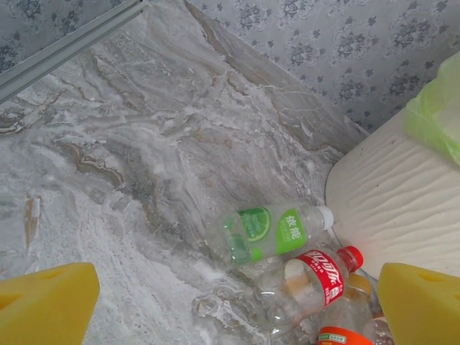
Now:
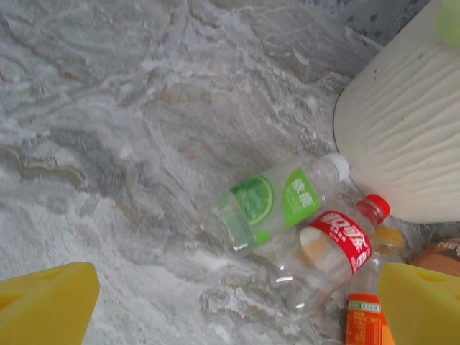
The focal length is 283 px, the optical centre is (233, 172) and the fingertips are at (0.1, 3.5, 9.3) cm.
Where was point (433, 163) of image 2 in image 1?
[398, 222]
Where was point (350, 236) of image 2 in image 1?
[327, 270]
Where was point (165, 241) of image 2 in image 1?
[174, 246]
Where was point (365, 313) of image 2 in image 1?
[332, 342]
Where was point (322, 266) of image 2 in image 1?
[300, 292]
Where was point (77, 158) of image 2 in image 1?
[121, 165]
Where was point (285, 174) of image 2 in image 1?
[282, 210]
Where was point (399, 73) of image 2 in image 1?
[377, 152]
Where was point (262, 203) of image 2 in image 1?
[260, 227]
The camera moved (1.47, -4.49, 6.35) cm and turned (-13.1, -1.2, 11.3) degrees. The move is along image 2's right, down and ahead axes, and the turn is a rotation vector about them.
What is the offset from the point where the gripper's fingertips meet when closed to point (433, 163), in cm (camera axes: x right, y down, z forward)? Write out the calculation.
Same point in image 1: (398, 222)
Lens distortion: small
With the camera's turn undone = (398, 222) rotated by (13.1, 1.2, -11.3) degrees = (406, 123)
Parallax in y = 123 - 163 = -40 px
Pixels from centre = 123 - 172 = -49 px
Depth = (focal length · move down - pixels from centre · move ahead) / parallax = (283 · (-4.49) - (-49) · 6.35) / (-40) = (-1270.67 - (-311.15)) / (-40) = -959.52 / (-40) = 24.0 cm
Right of the camera ≈ 17.2 cm
Down from the camera ≈ -0.8 cm
Offset = (right, down, depth) - fingertips = (17.2, -0.8, 24.0) - (0.1, 3.5, 9.3) = (17.1, -4.3, 14.7) cm
Between the fingers? no
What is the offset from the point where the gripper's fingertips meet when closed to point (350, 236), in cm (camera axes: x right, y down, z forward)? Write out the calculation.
Same point in image 1: (327, 270)
Lens distortion: small
With the camera's turn undone = (327, 270) rotated by (13.1, 1.2, -11.3) degrees = (340, 183)
Parallax in y = 183 - 236 = -53 px
Pixels from centre = 183 - 172 = 11 px
Depth = (focal length · move down - pixels from centre · move ahead) / parallax = (283 · (-4.49) - 11 · 6.35) / (-53) = (-1270.67 - 69.85) / (-53) = -1340.52 / (-53) = 25.3 cm
Right of the camera = (x - centre x) · depth / focal length = (350 - 233) · 25.3 / 283 = 10.5 cm
Down from the camera = (y - centre y) · depth / focal length = (236 - 172) · 25.3 / 283 = 5.7 cm
Offset = (right, down, depth) - fingertips = (10.5, 5.7, 25.3) - (0.1, 3.5, 9.3) = (10.4, 2.2, 16.0) cm
Between the fingers? no
